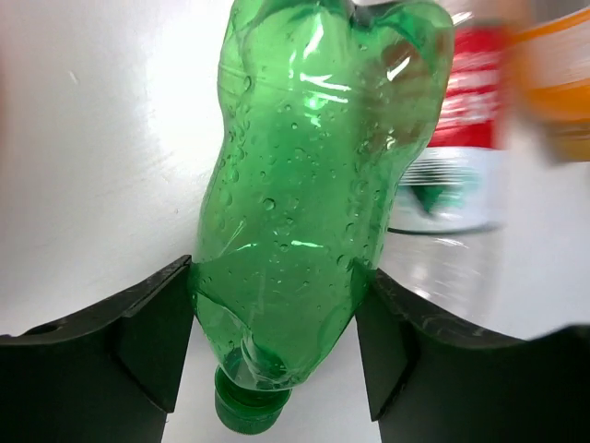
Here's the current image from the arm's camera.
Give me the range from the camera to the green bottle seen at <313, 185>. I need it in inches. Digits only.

4.0

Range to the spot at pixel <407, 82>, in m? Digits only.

0.102

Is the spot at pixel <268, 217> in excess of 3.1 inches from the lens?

Yes.

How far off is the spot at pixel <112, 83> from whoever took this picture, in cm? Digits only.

18.0

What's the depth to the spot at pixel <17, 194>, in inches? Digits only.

7.2

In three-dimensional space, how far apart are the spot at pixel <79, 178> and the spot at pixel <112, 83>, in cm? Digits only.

5.1

